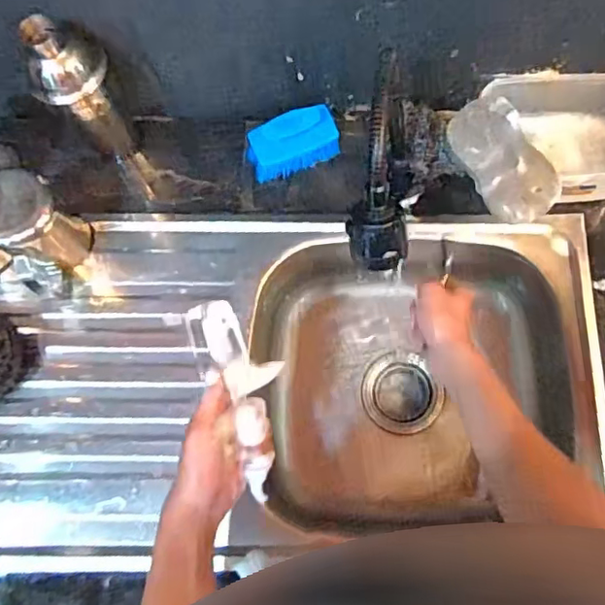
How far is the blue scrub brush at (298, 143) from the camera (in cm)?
71.4
